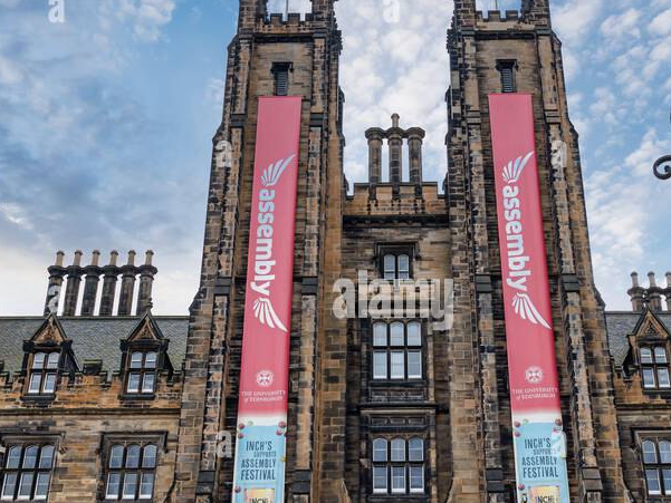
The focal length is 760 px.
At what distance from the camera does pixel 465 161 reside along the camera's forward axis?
30434 millimetres

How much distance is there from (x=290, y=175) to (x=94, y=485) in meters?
13.7

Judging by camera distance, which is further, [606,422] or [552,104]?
[552,104]

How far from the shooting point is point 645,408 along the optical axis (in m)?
27.5

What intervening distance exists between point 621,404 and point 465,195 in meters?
10.1

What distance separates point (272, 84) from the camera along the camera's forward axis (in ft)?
108

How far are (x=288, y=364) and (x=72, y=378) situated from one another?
939cm

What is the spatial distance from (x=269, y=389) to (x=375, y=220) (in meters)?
9.09

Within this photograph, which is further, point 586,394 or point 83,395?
point 83,395

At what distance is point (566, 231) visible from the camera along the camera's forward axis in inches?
1111

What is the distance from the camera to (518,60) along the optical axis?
32.6 m

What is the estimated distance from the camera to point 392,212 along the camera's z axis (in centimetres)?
3151

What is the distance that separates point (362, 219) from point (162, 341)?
941 cm

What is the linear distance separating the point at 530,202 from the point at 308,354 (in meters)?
10.1

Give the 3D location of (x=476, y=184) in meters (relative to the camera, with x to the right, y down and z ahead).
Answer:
(5.52, -2.56, 29.69)

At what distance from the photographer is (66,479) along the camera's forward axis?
1102 inches

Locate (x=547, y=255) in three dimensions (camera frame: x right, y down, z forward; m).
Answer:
(8.04, 0.17, 28.32)

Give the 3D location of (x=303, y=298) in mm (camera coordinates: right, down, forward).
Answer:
(-1132, 1749, 27858)

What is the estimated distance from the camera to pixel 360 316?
29.2 m

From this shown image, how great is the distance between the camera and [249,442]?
81.1ft

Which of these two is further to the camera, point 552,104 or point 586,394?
point 552,104
